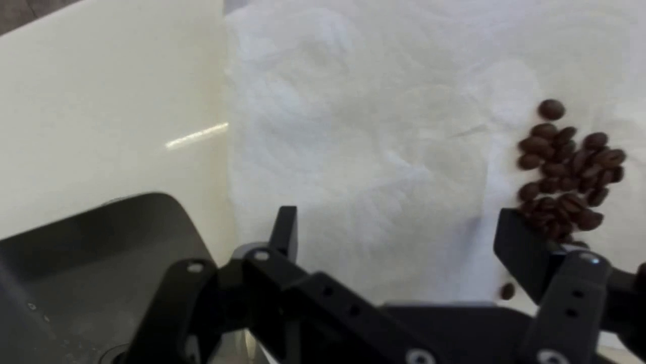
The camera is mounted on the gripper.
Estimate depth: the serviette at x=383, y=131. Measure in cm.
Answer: 16.9 centimetres.
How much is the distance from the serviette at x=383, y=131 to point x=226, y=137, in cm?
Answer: 7.3 centimetres.
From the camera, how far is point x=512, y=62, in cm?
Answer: 15.4 centimetres.
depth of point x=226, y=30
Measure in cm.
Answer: 15.6 centimetres.
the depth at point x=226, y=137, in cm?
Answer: 17.5 centimetres.
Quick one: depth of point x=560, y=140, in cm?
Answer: 16.4 centimetres.
